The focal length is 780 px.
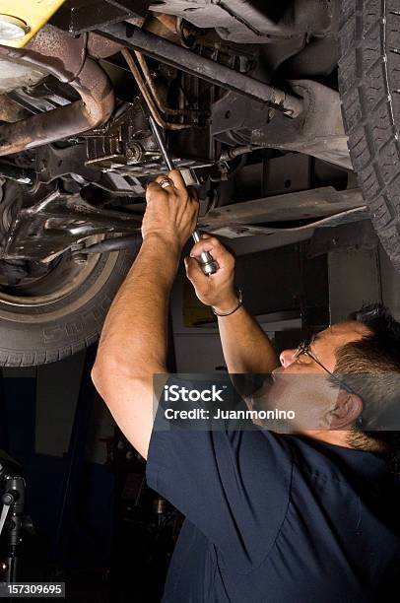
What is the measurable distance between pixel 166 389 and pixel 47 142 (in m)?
0.88

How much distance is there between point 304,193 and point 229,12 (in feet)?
2.42

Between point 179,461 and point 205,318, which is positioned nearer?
point 179,461

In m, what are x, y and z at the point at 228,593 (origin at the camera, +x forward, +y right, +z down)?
(1.32, 0.05, 0.50)

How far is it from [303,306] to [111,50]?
1735mm

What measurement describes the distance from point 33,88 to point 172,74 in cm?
34

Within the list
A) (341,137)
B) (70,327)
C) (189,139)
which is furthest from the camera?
(70,327)

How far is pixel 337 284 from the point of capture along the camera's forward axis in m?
2.86

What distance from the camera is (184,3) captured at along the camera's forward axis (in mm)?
1445

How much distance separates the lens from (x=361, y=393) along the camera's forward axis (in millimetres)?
1444

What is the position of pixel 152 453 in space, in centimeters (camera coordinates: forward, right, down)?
(125, -8, 25)

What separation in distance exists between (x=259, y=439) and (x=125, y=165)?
975 mm

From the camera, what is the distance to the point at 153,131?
1.79 metres

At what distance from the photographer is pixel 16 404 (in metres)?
5.95

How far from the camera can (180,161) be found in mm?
1948

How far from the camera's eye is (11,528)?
3.02 m

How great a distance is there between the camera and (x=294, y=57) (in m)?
1.85

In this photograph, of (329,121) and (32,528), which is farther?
(32,528)

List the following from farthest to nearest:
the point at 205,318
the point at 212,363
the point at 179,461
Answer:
the point at 212,363 > the point at 205,318 > the point at 179,461

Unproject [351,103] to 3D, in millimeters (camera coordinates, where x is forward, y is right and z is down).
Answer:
(1340, 261, -341)

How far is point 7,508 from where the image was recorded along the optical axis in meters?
3.00

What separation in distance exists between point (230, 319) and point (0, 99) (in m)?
0.88

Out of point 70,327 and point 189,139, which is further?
point 70,327
